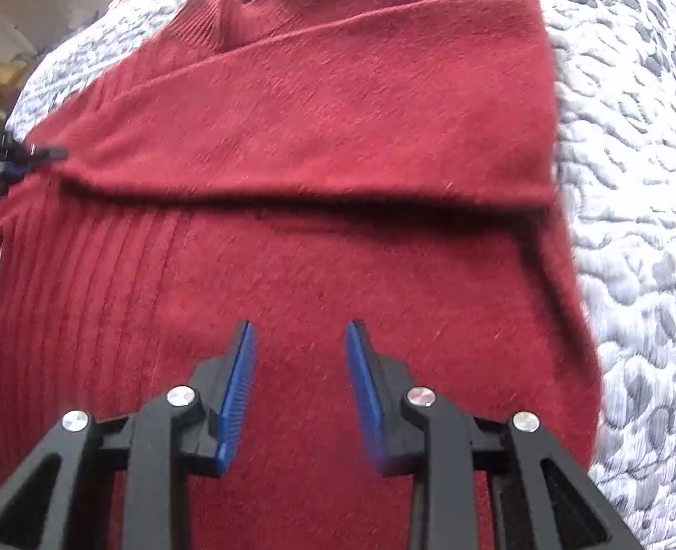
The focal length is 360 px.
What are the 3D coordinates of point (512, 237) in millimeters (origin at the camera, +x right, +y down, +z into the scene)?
(88, -17, 163)

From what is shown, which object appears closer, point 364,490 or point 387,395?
point 387,395

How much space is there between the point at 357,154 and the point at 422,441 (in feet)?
0.534

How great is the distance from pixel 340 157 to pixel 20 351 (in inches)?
11.77

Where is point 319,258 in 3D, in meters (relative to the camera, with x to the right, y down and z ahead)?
(-0.009, -0.008, 0.185)

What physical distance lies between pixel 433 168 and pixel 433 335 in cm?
8.8

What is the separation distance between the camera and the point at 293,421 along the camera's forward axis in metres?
0.165

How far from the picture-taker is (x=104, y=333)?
19.9 centimetres

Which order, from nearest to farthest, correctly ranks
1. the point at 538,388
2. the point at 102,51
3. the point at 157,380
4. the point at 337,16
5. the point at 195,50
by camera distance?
1. the point at 538,388
2. the point at 157,380
3. the point at 337,16
4. the point at 195,50
5. the point at 102,51

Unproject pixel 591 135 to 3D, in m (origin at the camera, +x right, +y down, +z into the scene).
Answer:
(0.159, -0.079, 0.164)

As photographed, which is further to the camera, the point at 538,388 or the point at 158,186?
the point at 158,186

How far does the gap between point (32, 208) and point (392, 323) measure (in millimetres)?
340

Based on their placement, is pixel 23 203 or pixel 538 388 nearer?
pixel 538 388

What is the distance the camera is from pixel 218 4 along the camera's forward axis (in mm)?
252

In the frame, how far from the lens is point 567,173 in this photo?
6.60 inches

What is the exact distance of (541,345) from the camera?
14.6cm

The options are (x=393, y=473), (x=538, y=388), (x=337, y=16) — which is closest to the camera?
(x=393, y=473)

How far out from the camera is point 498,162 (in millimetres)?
170

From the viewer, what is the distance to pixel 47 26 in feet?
4.246

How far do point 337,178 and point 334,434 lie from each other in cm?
13.4

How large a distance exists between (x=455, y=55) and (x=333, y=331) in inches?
7.42

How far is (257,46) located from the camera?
0.783 ft

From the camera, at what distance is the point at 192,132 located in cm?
23.6
